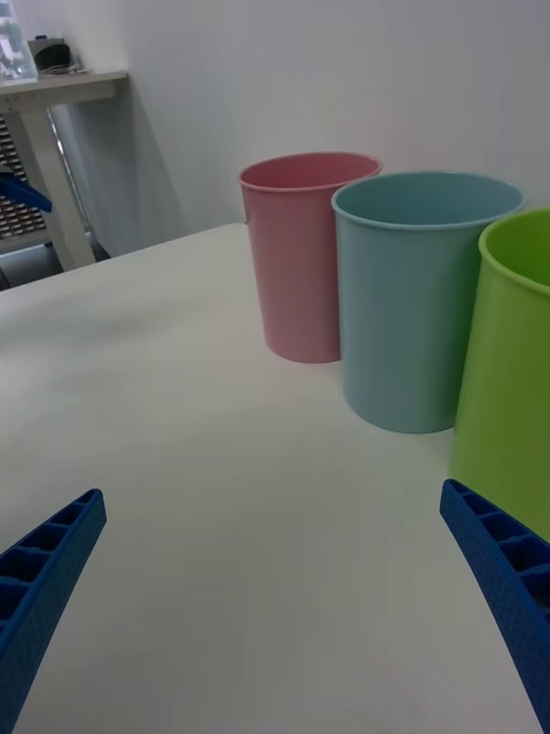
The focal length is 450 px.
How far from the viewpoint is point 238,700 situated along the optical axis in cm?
29.2

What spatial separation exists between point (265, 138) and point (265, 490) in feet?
2.357

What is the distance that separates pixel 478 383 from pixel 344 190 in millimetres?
226

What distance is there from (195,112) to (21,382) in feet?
2.698

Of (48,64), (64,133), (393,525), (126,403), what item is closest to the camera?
(393,525)

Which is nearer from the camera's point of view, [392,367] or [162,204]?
[392,367]

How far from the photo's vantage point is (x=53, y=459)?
1.614 feet

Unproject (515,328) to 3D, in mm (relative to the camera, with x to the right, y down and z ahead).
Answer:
(149, -25, 273)

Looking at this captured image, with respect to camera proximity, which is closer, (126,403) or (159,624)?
(159,624)

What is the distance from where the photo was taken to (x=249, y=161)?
95.9 centimetres

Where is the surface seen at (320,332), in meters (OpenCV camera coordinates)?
(0.061, -0.047, 0.556)

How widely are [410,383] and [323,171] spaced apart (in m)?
0.317

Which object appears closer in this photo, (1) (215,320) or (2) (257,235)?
(2) (257,235)

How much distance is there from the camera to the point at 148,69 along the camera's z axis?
1.251 m

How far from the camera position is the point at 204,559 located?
0.377 m

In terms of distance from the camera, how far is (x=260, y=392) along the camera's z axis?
548 mm

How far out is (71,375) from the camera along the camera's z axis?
0.618 metres

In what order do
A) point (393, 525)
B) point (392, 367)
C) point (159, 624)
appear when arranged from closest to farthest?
point (159, 624), point (393, 525), point (392, 367)

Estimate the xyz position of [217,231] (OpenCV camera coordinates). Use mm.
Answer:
(-121, -318, 1030)

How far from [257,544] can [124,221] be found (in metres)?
2.202

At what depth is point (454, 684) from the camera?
287 millimetres

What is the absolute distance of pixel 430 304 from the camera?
1.228 ft

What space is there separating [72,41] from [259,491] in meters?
2.175
